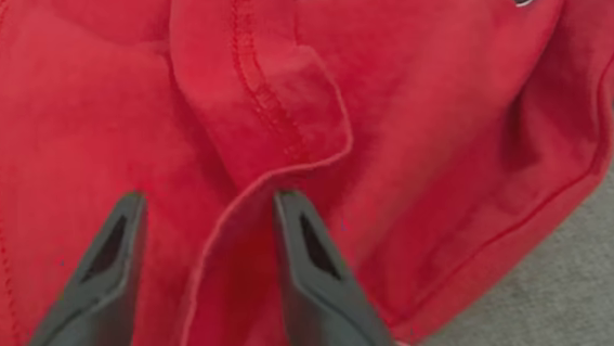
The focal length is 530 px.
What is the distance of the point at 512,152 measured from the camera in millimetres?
167

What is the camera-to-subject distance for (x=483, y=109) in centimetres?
14.3

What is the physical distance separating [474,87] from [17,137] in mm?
115

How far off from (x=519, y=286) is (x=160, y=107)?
0.104m

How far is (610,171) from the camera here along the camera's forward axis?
0.191 meters

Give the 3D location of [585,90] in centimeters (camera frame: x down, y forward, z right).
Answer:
(-2.3, 16.4, 7.7)

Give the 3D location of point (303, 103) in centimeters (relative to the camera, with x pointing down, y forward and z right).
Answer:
(-1.6, 12.5, -0.1)

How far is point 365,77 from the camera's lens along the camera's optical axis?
0.456ft

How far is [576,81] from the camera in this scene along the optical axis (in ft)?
0.546

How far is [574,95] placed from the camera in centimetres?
16.6

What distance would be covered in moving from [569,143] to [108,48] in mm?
133

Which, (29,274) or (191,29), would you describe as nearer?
(29,274)

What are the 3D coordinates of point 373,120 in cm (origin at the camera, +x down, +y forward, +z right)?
(-1.2, 13.2, 1.5)

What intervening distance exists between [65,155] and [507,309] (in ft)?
0.382

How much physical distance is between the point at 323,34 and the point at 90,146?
0.068m

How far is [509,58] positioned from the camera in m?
0.158

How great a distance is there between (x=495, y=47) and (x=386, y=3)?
0.032 metres

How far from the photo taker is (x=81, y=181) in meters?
0.120

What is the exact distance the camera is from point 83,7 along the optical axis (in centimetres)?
16.1
